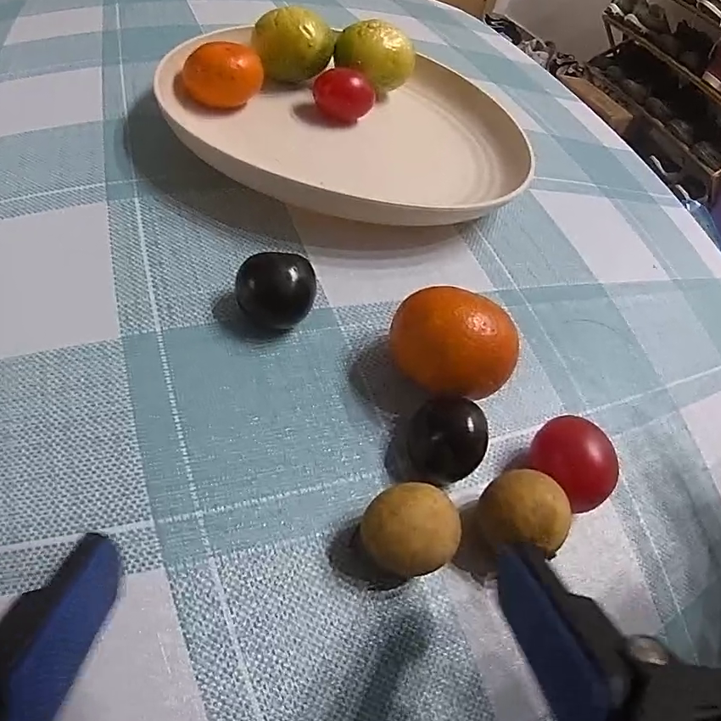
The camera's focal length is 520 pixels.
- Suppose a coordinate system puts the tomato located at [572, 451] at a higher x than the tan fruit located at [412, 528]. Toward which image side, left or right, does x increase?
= right
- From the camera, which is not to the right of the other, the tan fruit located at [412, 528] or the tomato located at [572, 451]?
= the tan fruit
